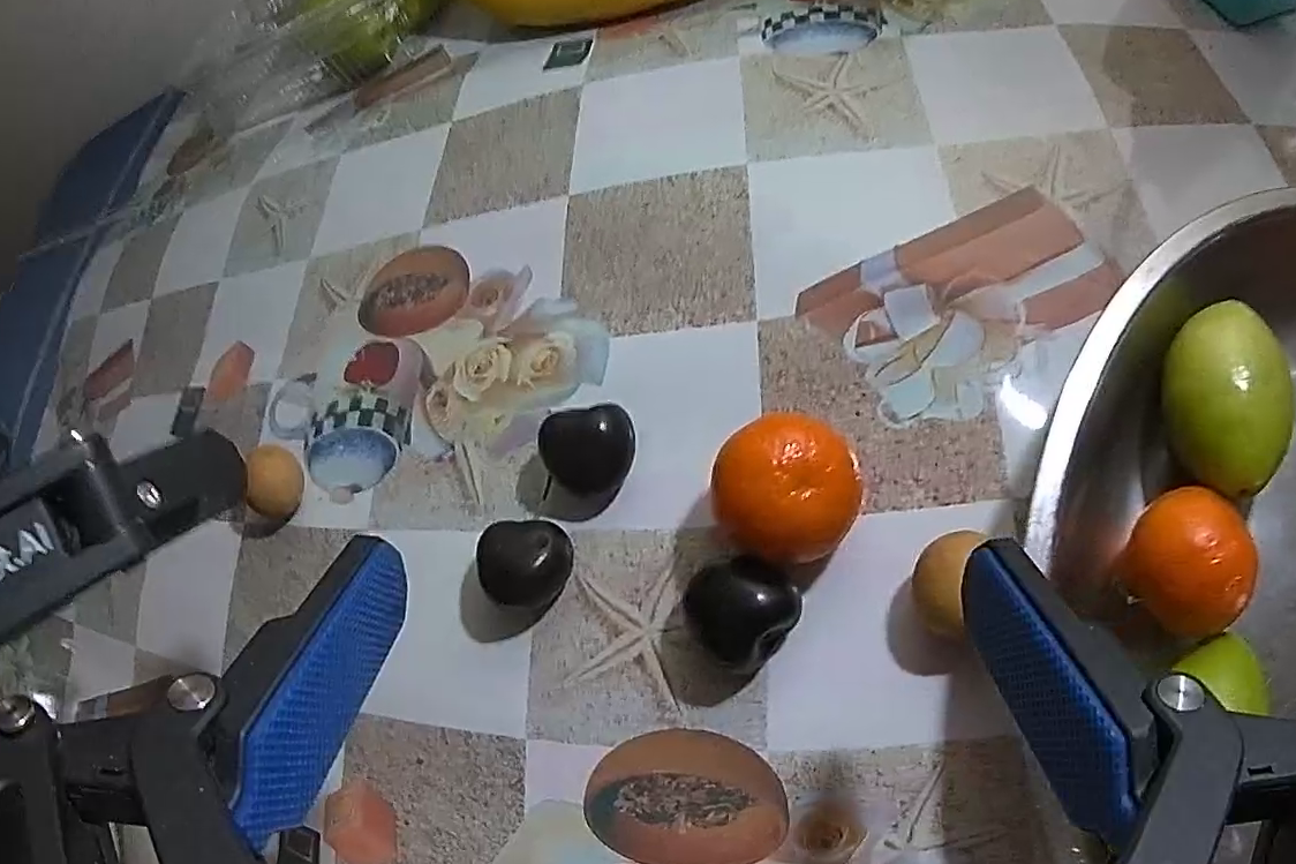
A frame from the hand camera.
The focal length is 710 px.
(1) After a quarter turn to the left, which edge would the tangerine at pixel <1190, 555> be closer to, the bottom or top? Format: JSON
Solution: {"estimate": "top"}
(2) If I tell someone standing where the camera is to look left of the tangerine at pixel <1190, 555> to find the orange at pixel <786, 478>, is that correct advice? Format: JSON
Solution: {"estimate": "yes"}
